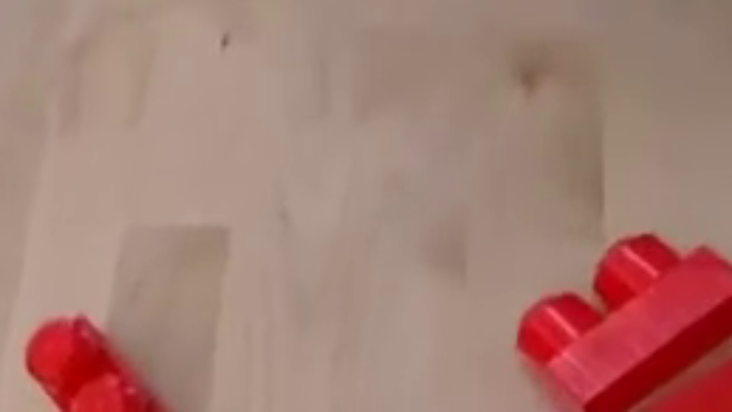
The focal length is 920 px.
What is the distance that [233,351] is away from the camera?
0.350m

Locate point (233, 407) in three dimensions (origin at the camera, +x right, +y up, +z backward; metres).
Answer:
(-0.050, -0.076, -0.339)

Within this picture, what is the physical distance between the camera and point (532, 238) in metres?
0.356

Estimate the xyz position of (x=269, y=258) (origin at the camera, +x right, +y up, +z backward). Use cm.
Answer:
(-3.9, -2.1, -36.7)

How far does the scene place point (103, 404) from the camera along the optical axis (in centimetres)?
30.7

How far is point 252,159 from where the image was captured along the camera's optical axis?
38.9cm

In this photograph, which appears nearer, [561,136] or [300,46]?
[561,136]

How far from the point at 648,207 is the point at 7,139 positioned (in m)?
0.273

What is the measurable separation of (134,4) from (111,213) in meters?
0.112

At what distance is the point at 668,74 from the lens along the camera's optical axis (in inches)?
14.99

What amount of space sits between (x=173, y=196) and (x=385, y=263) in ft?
0.315

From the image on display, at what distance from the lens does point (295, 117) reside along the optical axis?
39.6 cm

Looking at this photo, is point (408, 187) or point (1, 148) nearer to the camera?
point (408, 187)

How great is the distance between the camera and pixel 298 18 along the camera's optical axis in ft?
1.376

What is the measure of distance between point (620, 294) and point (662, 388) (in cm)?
3.3

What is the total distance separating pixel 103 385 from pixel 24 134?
15.7 cm

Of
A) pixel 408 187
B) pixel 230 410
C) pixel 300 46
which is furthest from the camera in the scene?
pixel 300 46

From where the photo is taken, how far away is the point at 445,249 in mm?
359

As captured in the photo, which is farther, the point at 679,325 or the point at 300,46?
the point at 300,46

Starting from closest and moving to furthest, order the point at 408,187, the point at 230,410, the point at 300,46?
the point at 230,410, the point at 408,187, the point at 300,46

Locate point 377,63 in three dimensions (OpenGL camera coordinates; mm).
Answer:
(3, 59, -402)

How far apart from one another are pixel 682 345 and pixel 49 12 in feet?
1.052

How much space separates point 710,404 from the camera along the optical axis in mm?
289
